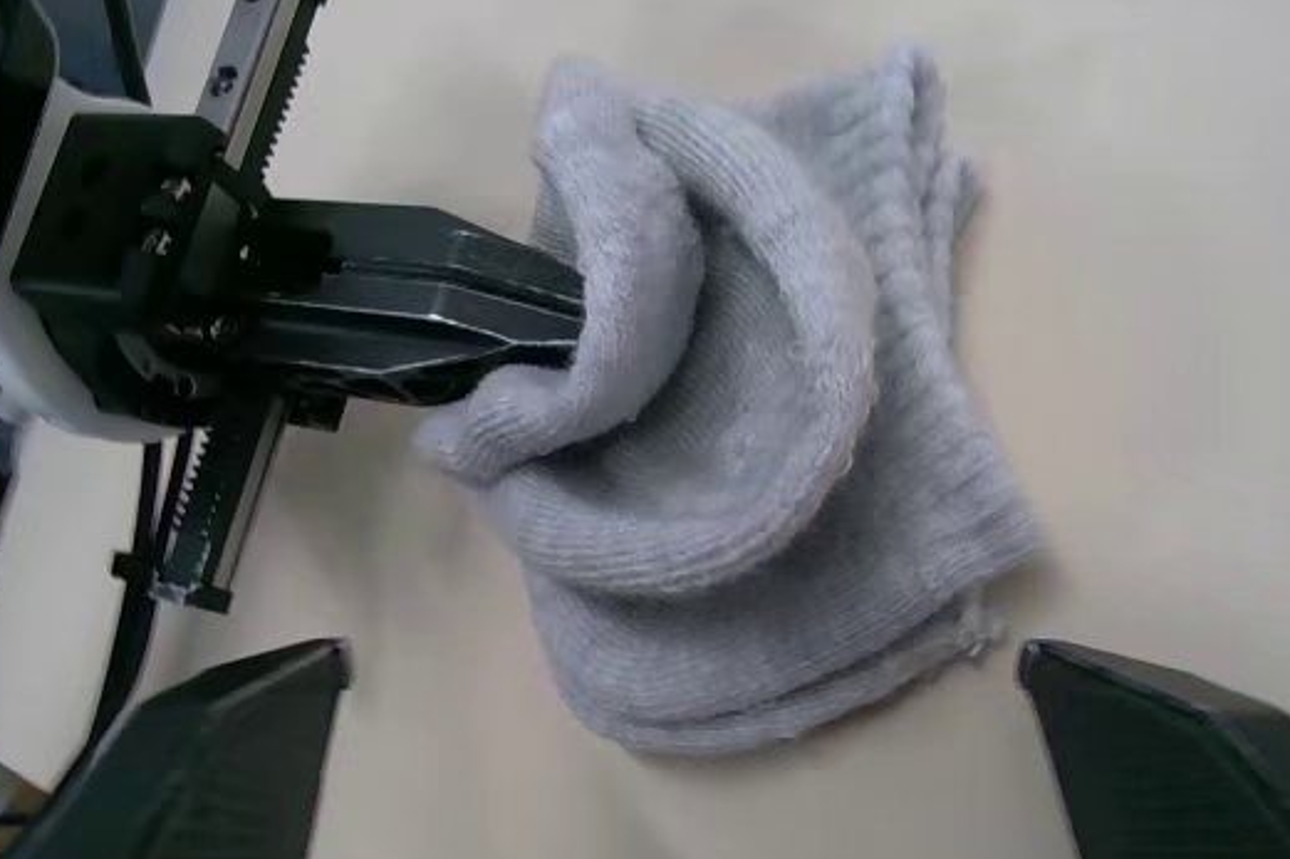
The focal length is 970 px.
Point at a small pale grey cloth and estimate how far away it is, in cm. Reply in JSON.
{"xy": [761, 511], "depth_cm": 11.4}
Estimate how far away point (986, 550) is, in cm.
11.2
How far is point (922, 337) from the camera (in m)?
0.121
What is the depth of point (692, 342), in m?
0.141
